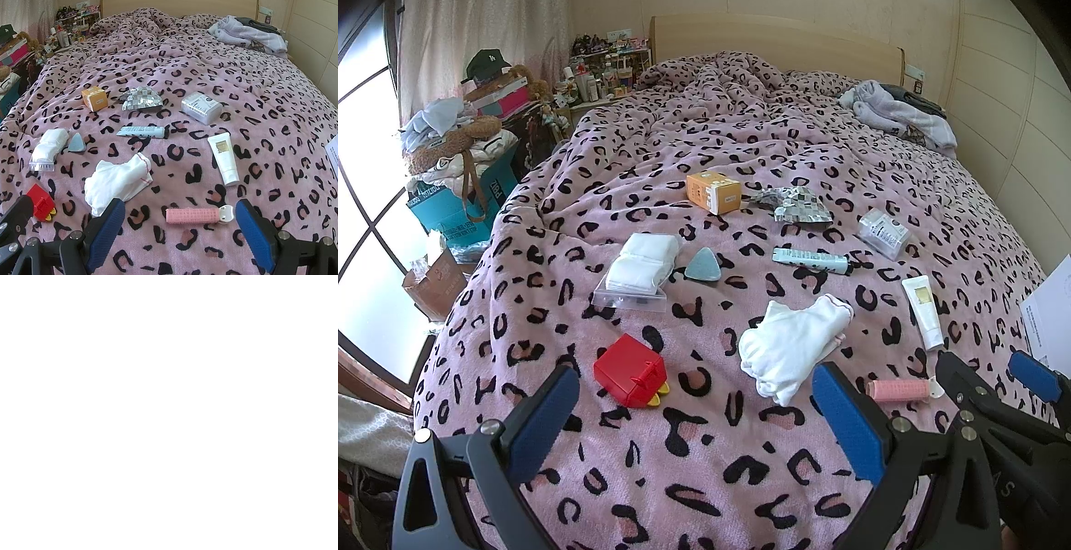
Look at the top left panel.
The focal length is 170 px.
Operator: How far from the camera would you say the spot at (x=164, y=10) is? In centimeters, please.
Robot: 136.5
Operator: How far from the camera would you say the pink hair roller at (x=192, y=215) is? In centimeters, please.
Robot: 23.5
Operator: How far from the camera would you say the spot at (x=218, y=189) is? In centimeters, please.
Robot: 28.5
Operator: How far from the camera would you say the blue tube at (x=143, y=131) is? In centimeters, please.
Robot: 35.3
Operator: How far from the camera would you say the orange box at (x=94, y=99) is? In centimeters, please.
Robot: 39.4
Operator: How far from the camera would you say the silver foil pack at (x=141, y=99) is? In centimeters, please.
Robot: 40.1
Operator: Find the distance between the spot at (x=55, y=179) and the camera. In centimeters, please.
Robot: 28.6
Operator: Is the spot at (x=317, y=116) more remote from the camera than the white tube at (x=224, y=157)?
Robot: Yes.
